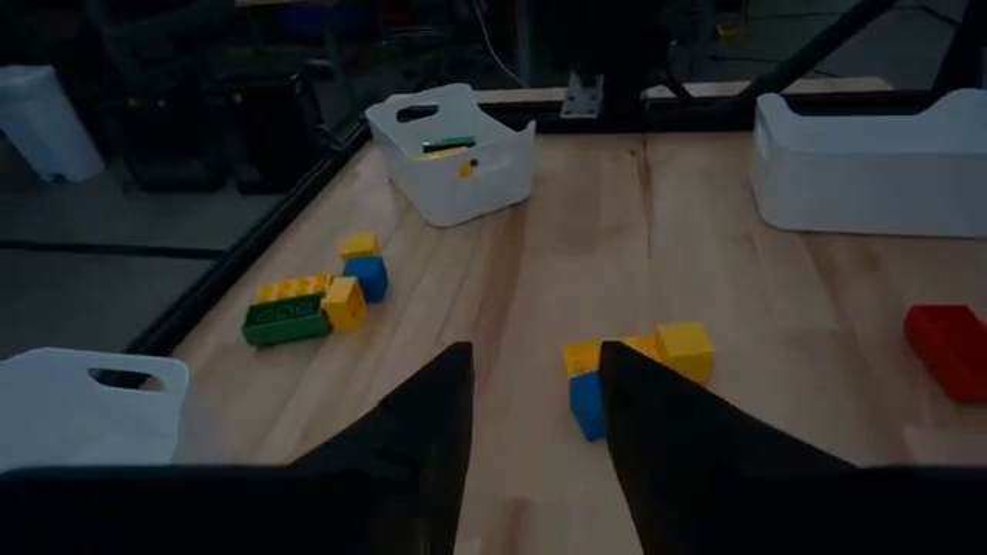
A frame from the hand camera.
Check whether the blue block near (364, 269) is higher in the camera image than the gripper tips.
yes
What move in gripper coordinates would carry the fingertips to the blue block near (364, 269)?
12.4cm to the left; 7.9cm down; 30.9cm forward
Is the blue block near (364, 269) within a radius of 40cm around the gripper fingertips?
yes
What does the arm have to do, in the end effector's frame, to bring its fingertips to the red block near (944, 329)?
27.6cm to the right; 8.1cm down; 19.3cm forward
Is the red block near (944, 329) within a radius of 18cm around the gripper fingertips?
no
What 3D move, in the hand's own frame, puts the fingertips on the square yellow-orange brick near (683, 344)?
11.0cm to the right; 9.3cm down; 19.4cm forward
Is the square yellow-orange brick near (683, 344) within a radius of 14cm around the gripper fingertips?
no
